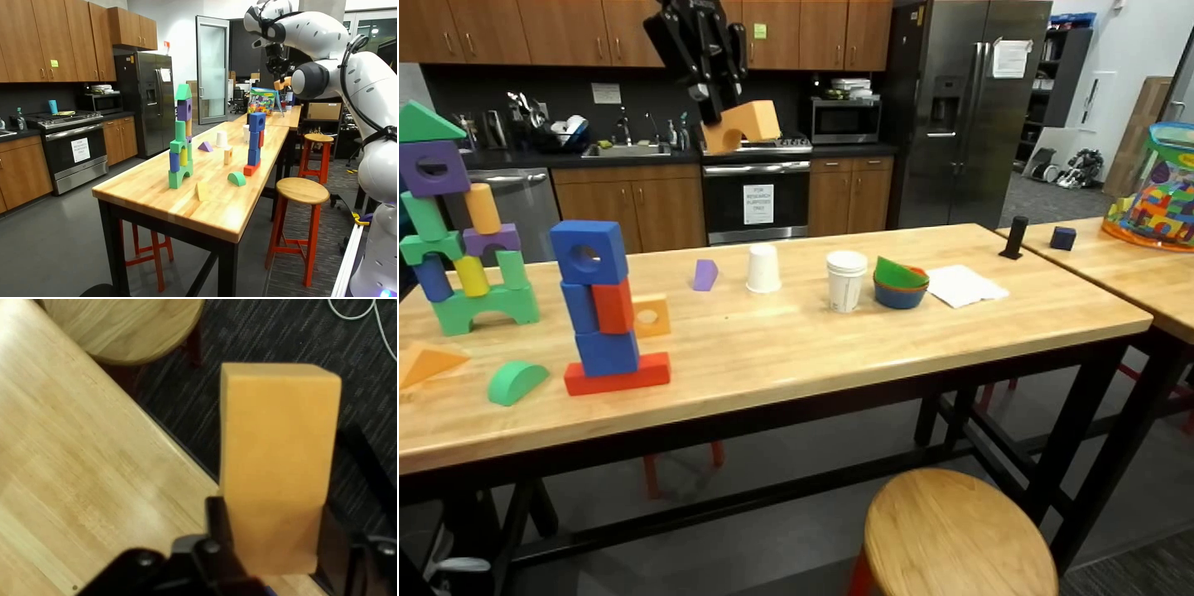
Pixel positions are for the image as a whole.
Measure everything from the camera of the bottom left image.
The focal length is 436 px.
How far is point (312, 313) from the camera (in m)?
1.546
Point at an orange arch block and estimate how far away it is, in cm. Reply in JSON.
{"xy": [281, 441], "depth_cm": 15.4}
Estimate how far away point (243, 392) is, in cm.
14.8
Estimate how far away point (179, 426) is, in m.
1.569
